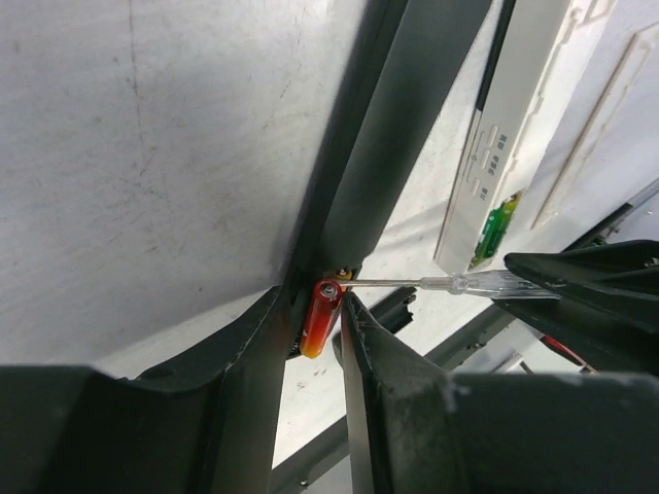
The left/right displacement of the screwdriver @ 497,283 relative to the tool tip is 3.3 inches to the right.
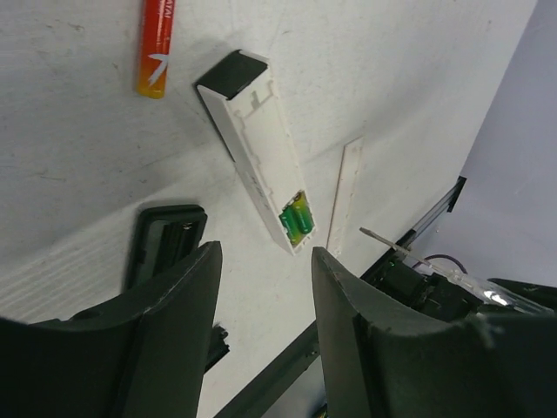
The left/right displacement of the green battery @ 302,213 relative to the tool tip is 0.8 inches to the right.
